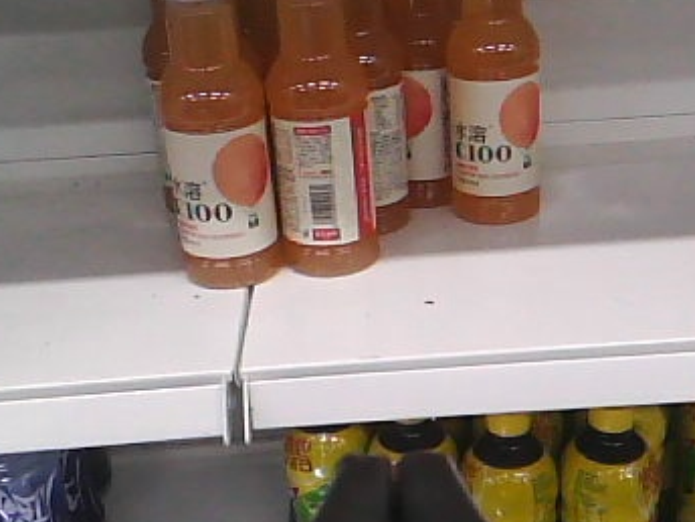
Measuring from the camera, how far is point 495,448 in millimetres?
664

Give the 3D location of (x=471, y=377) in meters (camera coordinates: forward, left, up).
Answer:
(0.543, -0.068, -0.064)

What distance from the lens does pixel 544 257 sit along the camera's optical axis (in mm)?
650

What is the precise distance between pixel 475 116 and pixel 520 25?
66 millimetres

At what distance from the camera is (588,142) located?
84.4 centimetres

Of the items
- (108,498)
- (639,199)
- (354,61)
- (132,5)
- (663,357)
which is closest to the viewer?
(663,357)

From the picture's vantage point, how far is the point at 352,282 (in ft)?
2.096

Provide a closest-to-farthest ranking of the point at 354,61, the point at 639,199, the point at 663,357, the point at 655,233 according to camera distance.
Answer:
1. the point at 663,357
2. the point at 354,61
3. the point at 655,233
4. the point at 639,199

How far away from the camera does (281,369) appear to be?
550mm

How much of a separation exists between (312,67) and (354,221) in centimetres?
10.1

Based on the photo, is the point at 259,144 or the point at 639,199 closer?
the point at 259,144

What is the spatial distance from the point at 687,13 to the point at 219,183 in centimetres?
43.1

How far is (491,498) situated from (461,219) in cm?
19.7

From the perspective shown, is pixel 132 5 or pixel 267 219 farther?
pixel 132 5

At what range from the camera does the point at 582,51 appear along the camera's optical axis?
82.0 cm

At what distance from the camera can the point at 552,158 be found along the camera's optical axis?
81.7 centimetres

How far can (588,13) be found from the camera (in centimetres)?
80.7

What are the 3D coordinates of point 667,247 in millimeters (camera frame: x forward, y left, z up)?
(652, -210, 9)

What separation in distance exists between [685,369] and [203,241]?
0.300 meters

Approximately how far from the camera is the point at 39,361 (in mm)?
576

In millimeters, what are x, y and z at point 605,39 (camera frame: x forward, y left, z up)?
(816, -210, 181)

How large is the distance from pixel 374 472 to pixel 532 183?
611 millimetres

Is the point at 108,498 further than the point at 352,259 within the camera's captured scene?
Yes
